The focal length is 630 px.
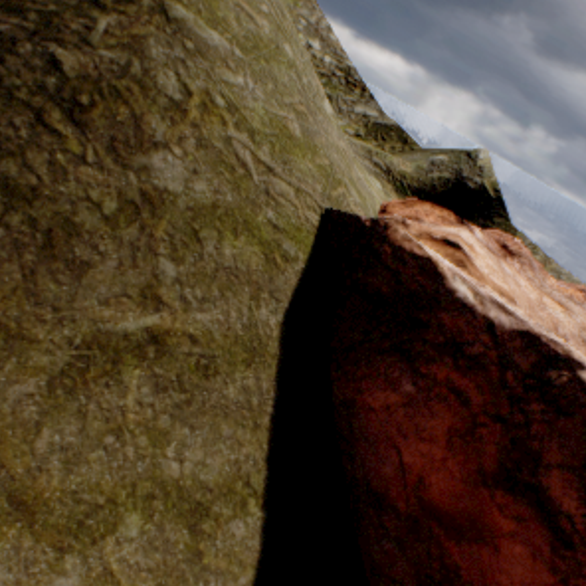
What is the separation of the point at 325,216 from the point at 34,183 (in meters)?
8.96

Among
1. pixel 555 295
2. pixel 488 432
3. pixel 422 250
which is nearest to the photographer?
pixel 488 432

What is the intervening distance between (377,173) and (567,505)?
2475 cm

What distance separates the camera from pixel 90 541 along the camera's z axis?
12904mm

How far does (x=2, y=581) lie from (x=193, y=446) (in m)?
4.95

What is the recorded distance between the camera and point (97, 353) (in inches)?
584

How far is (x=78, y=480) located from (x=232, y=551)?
403 centimetres

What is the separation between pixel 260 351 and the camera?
683 inches

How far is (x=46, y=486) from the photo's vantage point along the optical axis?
42.5 ft

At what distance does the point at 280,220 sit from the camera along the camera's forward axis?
19.5m

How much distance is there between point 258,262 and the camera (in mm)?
18378

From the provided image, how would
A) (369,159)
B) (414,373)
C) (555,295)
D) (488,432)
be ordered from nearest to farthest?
1. (488,432)
2. (414,373)
3. (555,295)
4. (369,159)

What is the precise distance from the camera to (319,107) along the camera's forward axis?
78.8 ft

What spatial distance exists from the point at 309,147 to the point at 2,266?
10971 mm

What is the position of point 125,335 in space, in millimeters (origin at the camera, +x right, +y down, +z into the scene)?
(-3965, 1086, 15316)

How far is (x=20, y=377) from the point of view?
45.0ft

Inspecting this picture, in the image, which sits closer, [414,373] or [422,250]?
[414,373]

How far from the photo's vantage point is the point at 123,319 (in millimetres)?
15444

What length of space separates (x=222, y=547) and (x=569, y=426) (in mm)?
9099

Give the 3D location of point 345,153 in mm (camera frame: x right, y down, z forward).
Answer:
(2051, -5137, 24726)

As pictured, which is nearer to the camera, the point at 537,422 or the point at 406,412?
the point at 537,422

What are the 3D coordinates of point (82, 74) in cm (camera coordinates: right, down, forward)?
(-553, -567, 1790)

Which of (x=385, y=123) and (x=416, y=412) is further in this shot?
(x=385, y=123)
